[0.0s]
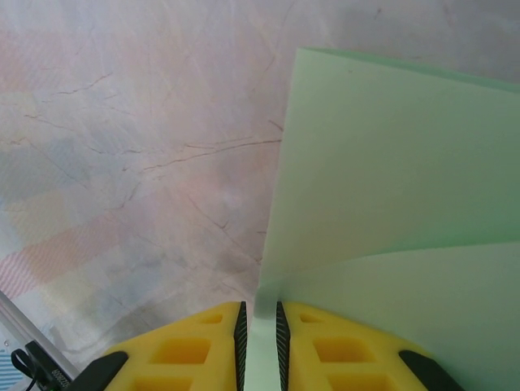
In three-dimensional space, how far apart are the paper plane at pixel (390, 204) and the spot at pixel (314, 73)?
2.9 centimeters
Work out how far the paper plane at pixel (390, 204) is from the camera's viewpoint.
6.0 centimeters
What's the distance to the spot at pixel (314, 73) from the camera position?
6.2 centimeters
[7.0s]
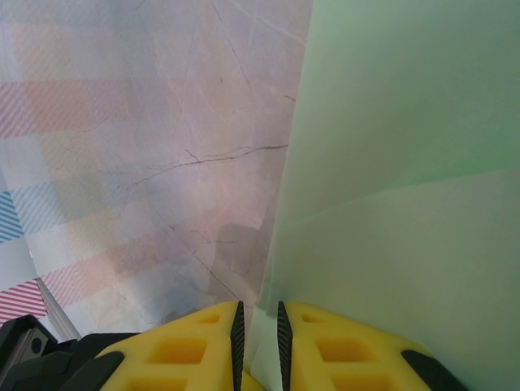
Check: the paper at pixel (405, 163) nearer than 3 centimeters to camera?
no
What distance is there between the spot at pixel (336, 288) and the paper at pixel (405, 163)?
3.5 centimeters
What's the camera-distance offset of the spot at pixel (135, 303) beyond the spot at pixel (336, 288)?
11.8 centimeters
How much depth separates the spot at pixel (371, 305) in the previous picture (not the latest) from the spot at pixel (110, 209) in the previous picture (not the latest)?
6.9 centimeters
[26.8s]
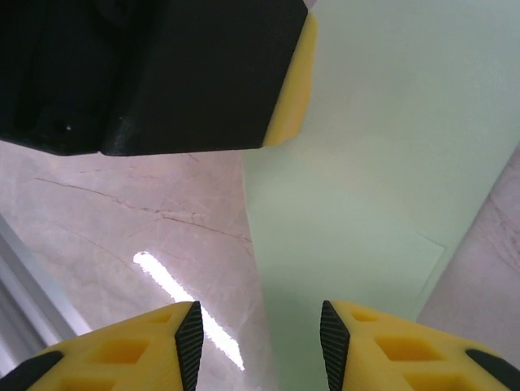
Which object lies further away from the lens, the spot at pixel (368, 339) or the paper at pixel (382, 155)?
the paper at pixel (382, 155)
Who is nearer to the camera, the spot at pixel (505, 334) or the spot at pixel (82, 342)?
the spot at pixel (82, 342)
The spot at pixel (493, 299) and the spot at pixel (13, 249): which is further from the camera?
the spot at pixel (13, 249)
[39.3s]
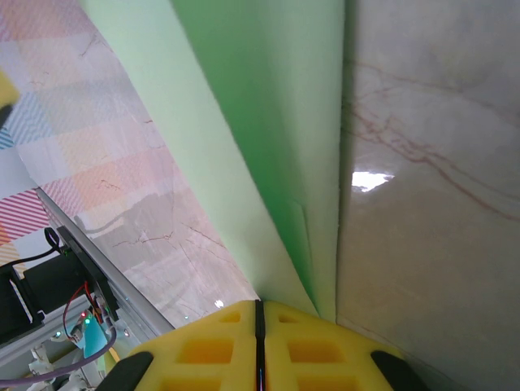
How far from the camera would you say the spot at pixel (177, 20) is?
7.0 centimeters
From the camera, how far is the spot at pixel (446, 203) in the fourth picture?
4.4 centimeters
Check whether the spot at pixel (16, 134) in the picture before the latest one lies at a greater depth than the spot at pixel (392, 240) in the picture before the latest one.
no
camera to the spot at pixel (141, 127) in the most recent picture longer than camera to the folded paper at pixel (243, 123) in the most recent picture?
yes
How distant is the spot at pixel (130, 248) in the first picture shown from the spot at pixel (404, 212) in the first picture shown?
11.9 centimeters
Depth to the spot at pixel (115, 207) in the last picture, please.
19.0 centimeters
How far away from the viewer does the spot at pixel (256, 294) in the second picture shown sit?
10.3 centimeters
